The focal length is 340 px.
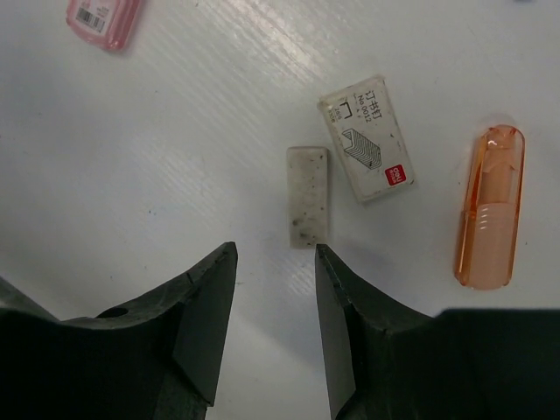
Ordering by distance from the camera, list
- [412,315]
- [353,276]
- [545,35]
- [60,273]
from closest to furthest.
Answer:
[412,315] < [353,276] < [545,35] < [60,273]

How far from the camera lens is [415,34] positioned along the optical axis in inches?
6.25

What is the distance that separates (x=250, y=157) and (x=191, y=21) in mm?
72

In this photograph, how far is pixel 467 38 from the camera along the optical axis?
0.157m

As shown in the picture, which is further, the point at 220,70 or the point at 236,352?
the point at 236,352

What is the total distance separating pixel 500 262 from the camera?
175 mm

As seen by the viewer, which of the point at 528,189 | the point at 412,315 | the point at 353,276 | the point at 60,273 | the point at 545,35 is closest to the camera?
the point at 412,315

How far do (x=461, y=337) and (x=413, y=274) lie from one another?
0.173 meters

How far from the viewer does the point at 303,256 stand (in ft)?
0.647

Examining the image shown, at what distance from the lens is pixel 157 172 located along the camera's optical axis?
0.191m

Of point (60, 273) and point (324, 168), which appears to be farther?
point (60, 273)

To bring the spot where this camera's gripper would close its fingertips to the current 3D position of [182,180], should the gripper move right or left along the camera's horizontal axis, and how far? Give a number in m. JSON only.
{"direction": "left", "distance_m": 0.053}

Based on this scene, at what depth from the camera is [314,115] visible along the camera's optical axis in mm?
174

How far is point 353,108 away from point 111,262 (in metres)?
0.169

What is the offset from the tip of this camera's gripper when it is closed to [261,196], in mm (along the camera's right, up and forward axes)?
(-9, 25, 40)

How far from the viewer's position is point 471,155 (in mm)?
172

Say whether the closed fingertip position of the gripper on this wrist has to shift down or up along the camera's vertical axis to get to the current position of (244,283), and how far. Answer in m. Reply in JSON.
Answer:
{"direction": "down", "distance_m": 0.027}

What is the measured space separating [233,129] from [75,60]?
8.9 centimetres

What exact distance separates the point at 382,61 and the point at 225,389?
0.223 meters

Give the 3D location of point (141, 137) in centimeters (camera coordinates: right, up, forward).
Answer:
(-7.9, 3.8, 18.5)

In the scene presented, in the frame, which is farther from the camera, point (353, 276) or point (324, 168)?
point (324, 168)

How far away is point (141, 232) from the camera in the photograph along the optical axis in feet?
0.665

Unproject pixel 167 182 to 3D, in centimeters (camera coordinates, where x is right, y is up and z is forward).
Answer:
(-6.7, 1.4, 19.2)

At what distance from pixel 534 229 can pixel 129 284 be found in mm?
235

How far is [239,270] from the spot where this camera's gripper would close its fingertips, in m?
0.062

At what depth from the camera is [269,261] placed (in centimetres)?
20.0

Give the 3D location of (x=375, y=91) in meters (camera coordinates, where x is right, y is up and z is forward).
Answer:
(0.040, 0.052, 0.155)
